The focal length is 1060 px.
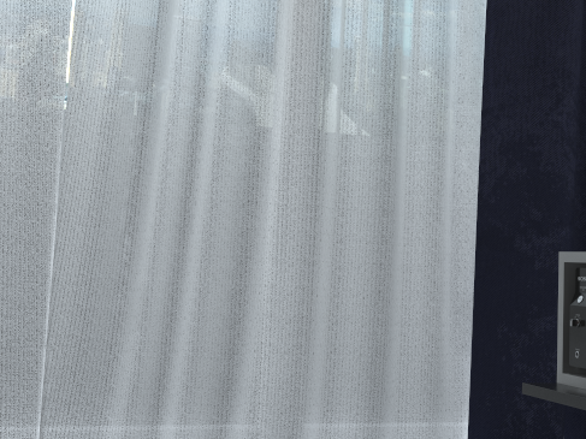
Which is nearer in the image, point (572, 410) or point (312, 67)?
point (312, 67)

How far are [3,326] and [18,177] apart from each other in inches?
11.0

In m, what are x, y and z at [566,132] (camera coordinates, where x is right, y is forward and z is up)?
(0.62, 2.36, 0.19)

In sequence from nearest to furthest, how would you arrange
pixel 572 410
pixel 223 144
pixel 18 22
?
pixel 18 22 → pixel 223 144 → pixel 572 410

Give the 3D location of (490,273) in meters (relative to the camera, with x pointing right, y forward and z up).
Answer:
(0.44, 2.34, -0.12)

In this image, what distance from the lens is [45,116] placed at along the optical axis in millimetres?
2082

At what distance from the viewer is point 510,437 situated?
7.72ft

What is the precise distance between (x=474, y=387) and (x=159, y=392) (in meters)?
0.69

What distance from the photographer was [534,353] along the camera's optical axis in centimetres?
234

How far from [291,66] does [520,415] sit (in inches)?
35.7

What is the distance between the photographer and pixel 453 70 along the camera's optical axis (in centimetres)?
237

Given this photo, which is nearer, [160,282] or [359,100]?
[160,282]

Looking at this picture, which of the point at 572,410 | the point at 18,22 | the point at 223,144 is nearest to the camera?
the point at 18,22

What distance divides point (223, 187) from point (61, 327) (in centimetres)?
42

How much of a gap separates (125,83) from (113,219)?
27 centimetres

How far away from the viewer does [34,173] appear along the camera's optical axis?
2.08 m

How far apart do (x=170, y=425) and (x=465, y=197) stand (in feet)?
2.62

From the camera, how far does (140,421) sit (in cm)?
213

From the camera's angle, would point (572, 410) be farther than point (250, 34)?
Yes

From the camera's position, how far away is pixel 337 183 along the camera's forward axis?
7.51ft

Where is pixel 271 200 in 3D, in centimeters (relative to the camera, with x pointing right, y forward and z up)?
(-4, 222, 4)

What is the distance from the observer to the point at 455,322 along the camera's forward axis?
2368mm

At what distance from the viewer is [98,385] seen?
209cm
